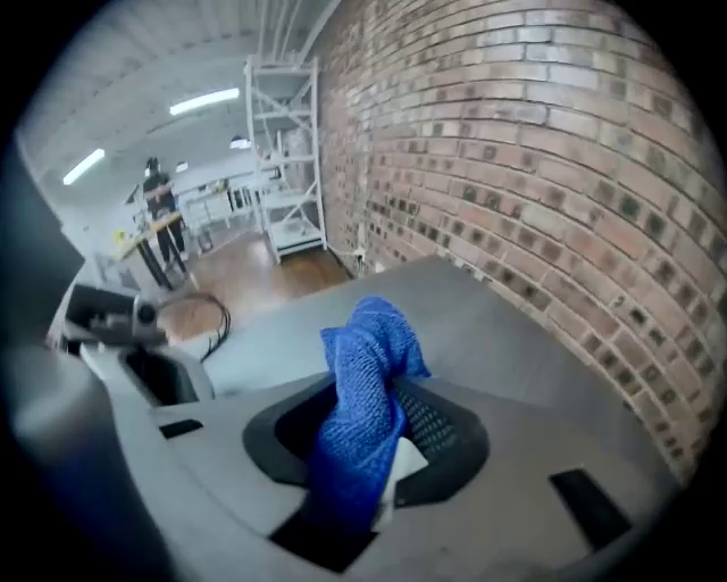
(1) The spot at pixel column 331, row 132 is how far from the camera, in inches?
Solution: About 41.8 inches
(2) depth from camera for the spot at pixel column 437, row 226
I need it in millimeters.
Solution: About 575 millimeters
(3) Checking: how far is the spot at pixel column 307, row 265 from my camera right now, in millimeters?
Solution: About 1771 millimeters
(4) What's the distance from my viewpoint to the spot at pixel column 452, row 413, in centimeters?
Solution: About 5.6 centimeters
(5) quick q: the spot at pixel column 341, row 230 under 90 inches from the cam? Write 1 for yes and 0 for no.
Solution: 1
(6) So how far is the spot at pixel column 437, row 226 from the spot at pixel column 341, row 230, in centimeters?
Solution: About 103.5 centimeters
